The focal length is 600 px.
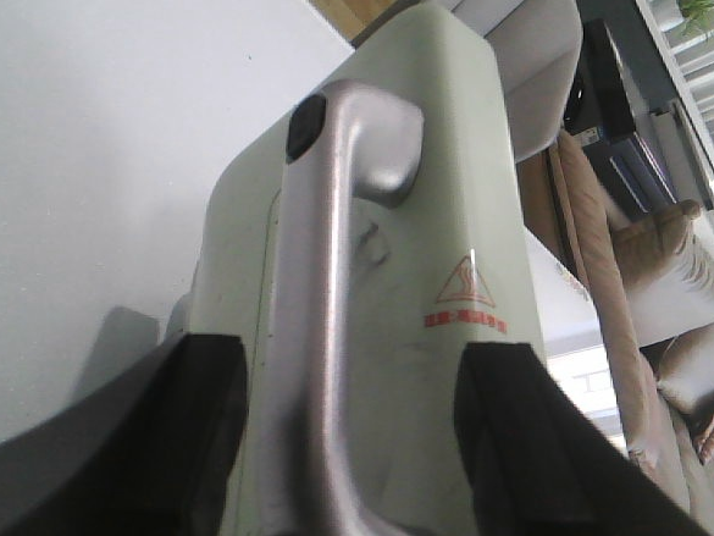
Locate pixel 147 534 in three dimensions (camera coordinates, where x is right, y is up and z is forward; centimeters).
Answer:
(-2.7, -3.4, 7.8)

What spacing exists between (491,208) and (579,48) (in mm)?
1252

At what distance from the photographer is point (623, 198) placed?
2.119 meters

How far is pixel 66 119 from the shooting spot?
13.76 inches

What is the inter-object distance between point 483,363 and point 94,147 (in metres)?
0.321

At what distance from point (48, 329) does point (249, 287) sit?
16.6cm

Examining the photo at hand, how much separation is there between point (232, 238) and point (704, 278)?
6.972 ft

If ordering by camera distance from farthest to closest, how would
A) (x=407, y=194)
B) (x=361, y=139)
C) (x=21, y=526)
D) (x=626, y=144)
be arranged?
(x=626, y=144) → (x=407, y=194) → (x=361, y=139) → (x=21, y=526)

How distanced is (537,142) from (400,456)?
124.7 centimetres

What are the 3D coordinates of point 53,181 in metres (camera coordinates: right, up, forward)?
(-0.166, 0.048, 0.332)

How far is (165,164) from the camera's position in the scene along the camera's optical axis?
15.67 inches

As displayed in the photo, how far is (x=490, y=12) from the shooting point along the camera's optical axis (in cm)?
115.0

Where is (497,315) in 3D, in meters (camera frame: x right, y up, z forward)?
(0.033, -0.011, 0.140)

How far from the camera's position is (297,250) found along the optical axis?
10.7 cm

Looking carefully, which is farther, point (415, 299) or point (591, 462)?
point (415, 299)

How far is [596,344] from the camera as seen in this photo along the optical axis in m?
1.068

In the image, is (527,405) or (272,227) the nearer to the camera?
(527,405)

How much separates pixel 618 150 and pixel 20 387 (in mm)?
2010

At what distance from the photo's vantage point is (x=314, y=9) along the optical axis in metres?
0.629

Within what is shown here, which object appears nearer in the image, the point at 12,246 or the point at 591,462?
the point at 591,462

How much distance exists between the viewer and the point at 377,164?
0.139 metres

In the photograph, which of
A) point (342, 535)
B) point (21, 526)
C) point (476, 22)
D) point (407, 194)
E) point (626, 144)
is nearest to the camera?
point (21, 526)

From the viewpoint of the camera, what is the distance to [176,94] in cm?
42.7
